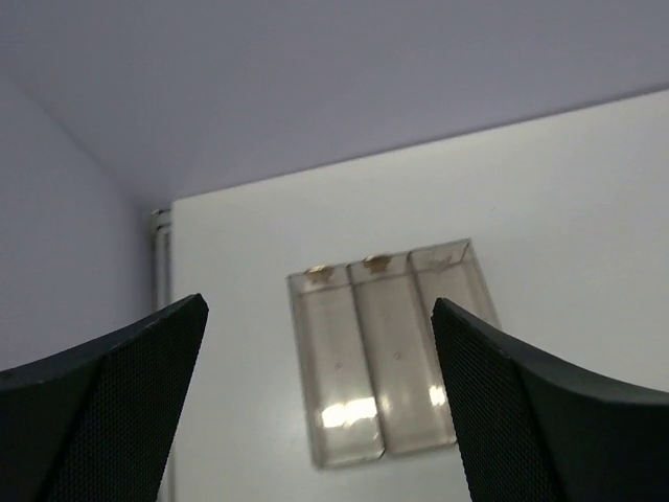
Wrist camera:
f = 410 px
What distance is the point at (615,220) from the camera at? Answer: 22.1 in
Of the point at (376,468) and the point at (424,86), which is a longer way from the camera? Answer: the point at (424,86)
how far away is the point at (272,96) from the camera in this shot Answer: 21.6 in
For this image, determine the depth of the point at (571,199). Answer: 22.9 in
Judge whether the point at (567,328) lies more than 8 in away from the camera. Answer: yes
